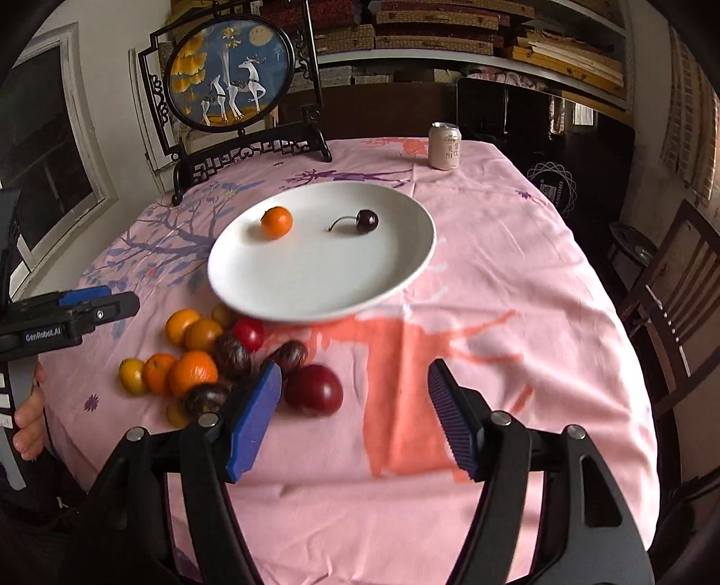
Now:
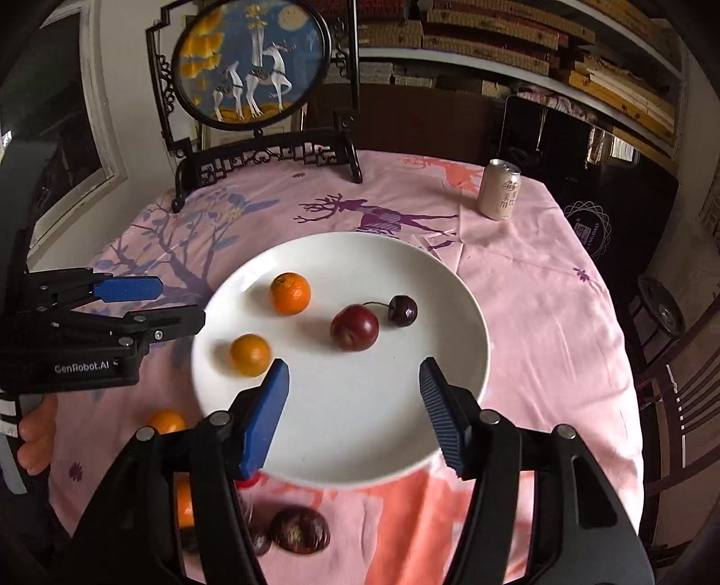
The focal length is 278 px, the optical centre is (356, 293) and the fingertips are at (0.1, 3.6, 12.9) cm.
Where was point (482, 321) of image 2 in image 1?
[432, 223]
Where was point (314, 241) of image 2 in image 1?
[294, 192]
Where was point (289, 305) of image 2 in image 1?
[278, 227]
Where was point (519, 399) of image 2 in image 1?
[473, 268]
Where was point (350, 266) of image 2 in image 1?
[324, 204]
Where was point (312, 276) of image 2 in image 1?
[293, 210]
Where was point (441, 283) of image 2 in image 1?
[396, 202]
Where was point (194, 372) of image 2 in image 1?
[212, 283]
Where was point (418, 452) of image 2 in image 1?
[387, 291]
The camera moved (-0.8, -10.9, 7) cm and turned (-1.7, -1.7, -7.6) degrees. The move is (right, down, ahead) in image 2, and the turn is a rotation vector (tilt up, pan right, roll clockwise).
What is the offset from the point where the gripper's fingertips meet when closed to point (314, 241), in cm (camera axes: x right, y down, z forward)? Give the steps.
In image 1: (294, 192)
Lens distortion: too large to triangulate
Estimated depth ~ 30.1 cm
Right of the camera ~ -4.6 cm
Down from the camera ~ -5.8 cm
From the fingertips = (right, down, depth) - fingertips = (-4.6, -5.8, 30.1) - (0.1, 3.6, 12.9) = (-4.7, -9.4, 17.2) cm
Between the fingers? no
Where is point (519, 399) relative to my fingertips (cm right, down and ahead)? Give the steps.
In image 1: (473, 268)
Lens distortion: too large to triangulate
Estimated depth ~ 19.7 cm
Right of the camera ~ 14.2 cm
Down from the camera ~ 9.1 cm
From the fingertips = (right, down, depth) - fingertips = (14.2, 9.1, 19.7) - (0.1, 3.6, 12.9) = (14.1, 5.5, 6.8) cm
Between the fingers? no
